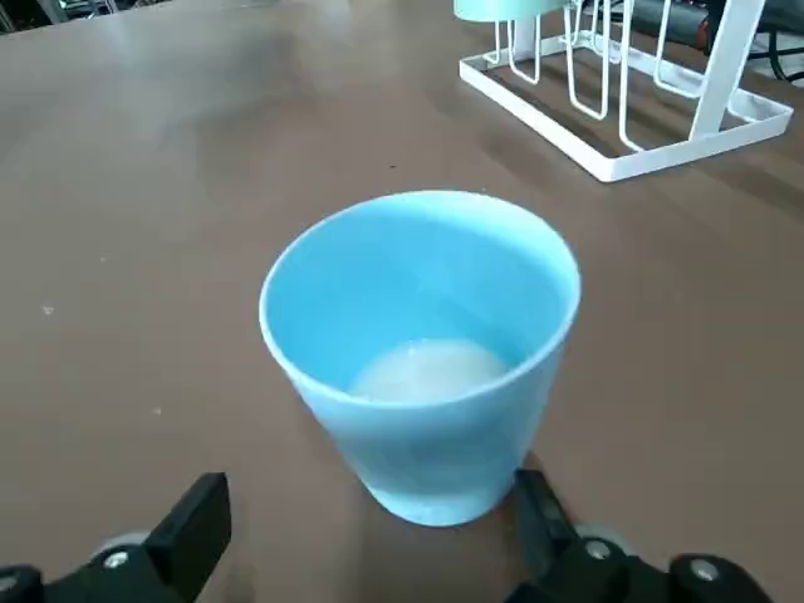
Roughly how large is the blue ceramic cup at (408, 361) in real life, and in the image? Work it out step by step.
True size ≈ 7.6 cm
Endpoints: (321, 423), (568, 250)
Size in pixels = √((568 - 321)² + (423 - 250)²) = 302 px
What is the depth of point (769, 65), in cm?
39.0
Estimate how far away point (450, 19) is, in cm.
60.2
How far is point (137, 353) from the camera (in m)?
0.23
